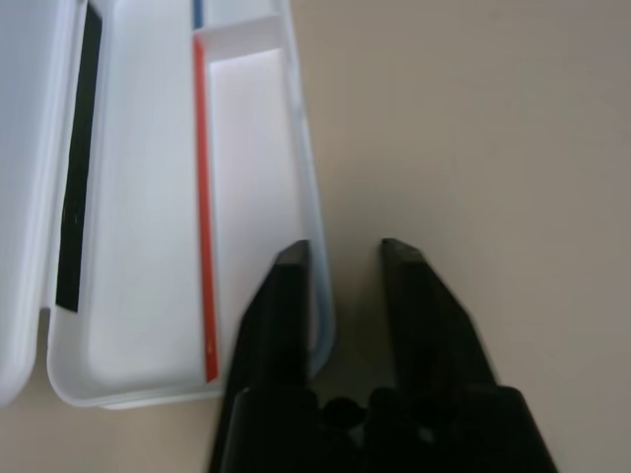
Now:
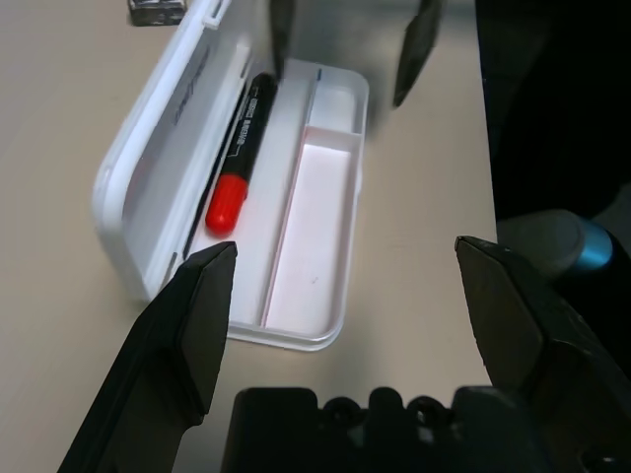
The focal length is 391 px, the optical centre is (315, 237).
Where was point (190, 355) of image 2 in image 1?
on the gripper
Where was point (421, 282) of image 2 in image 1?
out of view
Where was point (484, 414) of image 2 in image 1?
on the gripper
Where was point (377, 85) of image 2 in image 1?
out of view
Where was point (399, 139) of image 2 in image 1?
out of view
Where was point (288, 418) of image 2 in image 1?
on the gripper
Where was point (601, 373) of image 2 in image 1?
on the gripper
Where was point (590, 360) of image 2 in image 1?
on the gripper
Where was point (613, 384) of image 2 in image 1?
on the gripper
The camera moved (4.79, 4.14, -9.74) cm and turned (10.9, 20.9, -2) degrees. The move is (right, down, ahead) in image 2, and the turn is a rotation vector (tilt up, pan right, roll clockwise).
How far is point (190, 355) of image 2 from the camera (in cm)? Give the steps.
In image 1: it moves with the camera, so can't triangulate
Depth by eye ≈ 8.3 cm
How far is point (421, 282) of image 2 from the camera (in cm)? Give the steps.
In image 1: out of view, so can't triangulate
Depth by eye ≈ 21.9 cm
